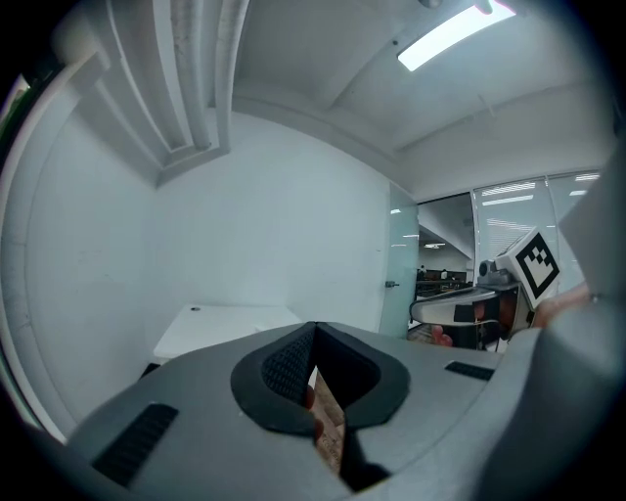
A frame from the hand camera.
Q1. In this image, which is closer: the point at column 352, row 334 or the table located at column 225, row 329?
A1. It looks like the point at column 352, row 334 is nearer.

